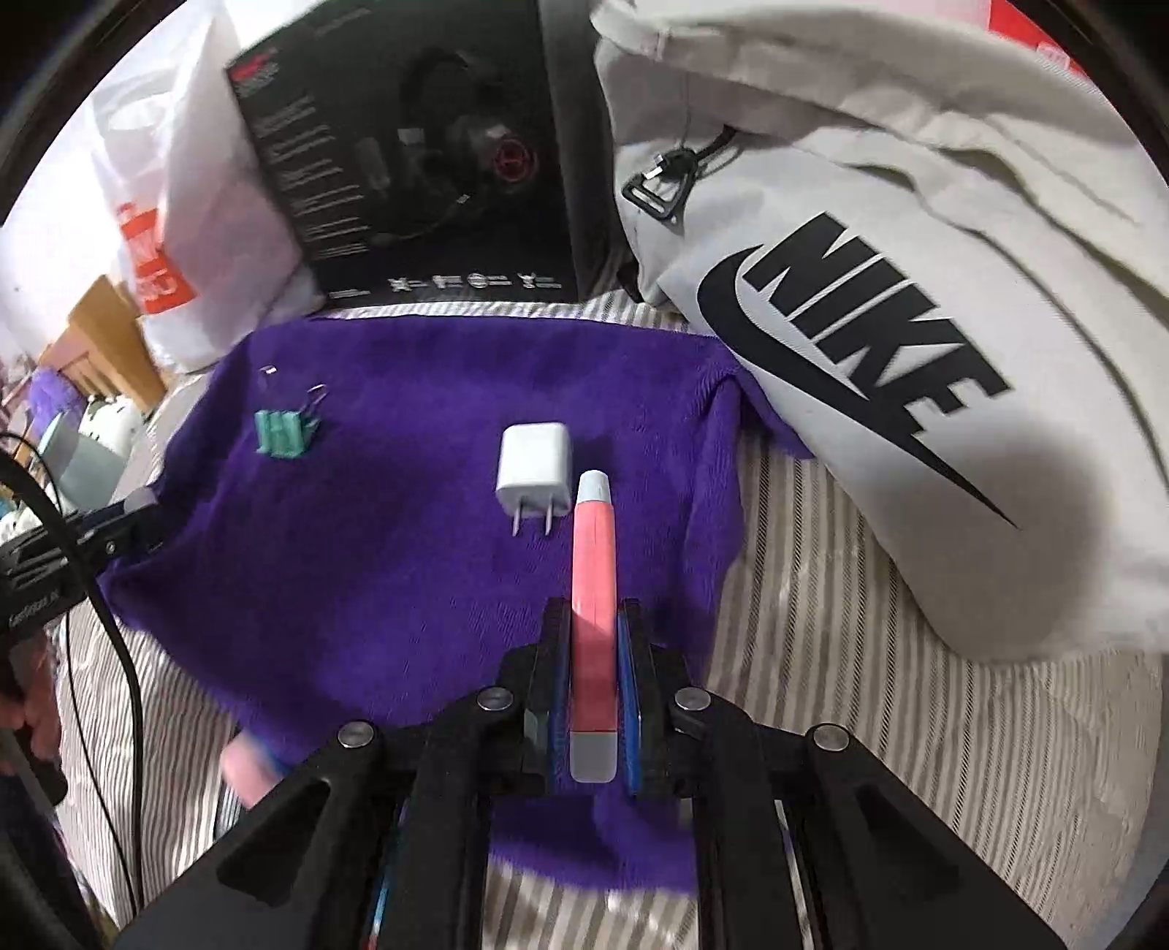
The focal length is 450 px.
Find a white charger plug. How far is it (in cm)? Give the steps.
Pixel: (535, 468)
Edges: (532, 423), (534, 516)
Size in the image = √((534 − 532)² + (516 − 423)²) = 93 px
Real size ≈ 3.7 cm
Depth = focal length × real size / size in the image = 450 × 3.7 / 93 = 17.9 cm
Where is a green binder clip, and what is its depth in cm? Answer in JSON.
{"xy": [287, 432], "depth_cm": 20.9}
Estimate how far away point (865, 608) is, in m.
0.15
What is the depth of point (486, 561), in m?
0.18
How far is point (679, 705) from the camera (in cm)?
7.4
